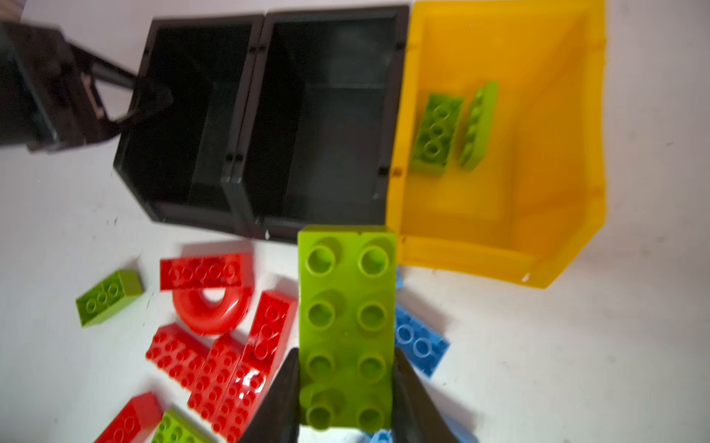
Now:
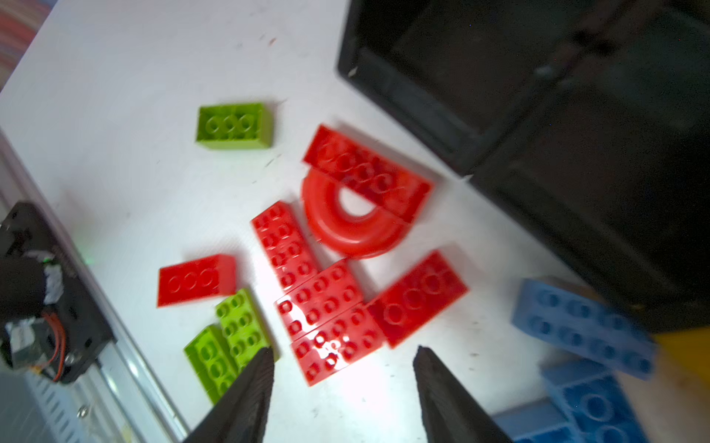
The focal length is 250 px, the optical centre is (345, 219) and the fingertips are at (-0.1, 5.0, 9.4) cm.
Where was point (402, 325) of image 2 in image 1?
[268, 355]
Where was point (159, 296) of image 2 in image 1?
out of view
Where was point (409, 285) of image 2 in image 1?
[260, 325]
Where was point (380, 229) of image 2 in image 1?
[233, 299]
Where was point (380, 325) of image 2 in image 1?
[255, 366]
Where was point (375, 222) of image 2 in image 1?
[227, 298]
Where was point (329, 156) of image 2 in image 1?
[177, 276]
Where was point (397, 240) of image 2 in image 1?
[249, 299]
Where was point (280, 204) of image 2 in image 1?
[161, 329]
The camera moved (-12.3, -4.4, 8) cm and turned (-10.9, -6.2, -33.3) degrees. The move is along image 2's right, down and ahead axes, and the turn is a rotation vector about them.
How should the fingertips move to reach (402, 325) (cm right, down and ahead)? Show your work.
In image 1: (268, 355)
Lens distortion: small
Corrected for the turn = (268, 355) rotated by (10.9, 6.2, 33.3) degrees = (256, 248)
Disparity in x = 256 - 402 = -146 px
Pixels from centre = 256 - 345 = -89 px
Depth = (focal length * move right - pixels from centre * move ahead) / disparity = (250 * (-12.3) - (-89) * 8) / (-146) = (-3075 - (-712)) / (-146) = -2363 / (-146) = 16.2 cm
Right of the camera ~ 3.7 cm
Down from the camera ~ 6.5 cm
From the fingertips = (right, down, depth) - fingertips = (3.7, 6.5, 16.2) - (-0.1, 5.0, 9.4) = (3.8, 1.5, 6.8) cm
Would closing now pinch that exact spot? no
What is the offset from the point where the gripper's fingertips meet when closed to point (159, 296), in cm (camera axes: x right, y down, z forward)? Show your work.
In image 1: out of view, so can't triangulate
Depth ~ 21.1 cm
Right of the camera ~ -15.8 cm
Down from the camera ~ 6.1 cm
From the fingertips = (right, down, depth) - fingertips = (-15.8, 6.1, 21.1) - (-0.1, 5.0, 9.4) = (-15.7, 1.1, 11.7) cm
Would closing now pinch that exact spot? no
